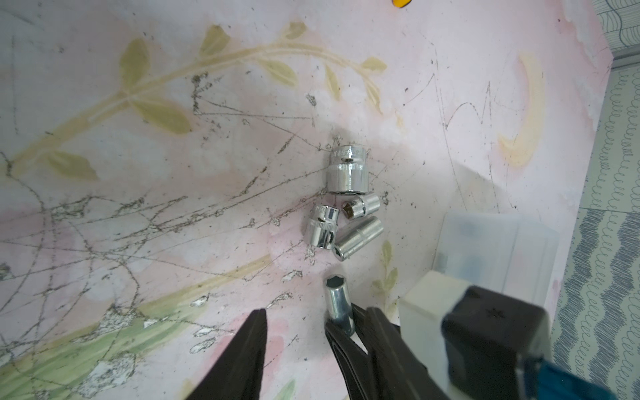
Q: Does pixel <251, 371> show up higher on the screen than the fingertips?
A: No.
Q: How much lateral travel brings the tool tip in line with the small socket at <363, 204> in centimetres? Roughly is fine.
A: The lateral move that lines the hand up with the small socket at <363, 204> is 4 cm right.
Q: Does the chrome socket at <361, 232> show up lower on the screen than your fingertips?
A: No.
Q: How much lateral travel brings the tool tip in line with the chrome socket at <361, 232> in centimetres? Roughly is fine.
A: The lateral move that lines the hand up with the chrome socket at <361, 232> is 4 cm right.
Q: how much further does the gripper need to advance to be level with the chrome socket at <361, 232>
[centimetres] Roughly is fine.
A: Looking down the gripper's axis, the fingertips are behind the chrome socket at <361, 232> by 9 cm.
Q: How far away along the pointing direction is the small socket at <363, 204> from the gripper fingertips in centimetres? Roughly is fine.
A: Looking down the gripper's axis, the fingertips are behind the small socket at <363, 204> by 10 cm.
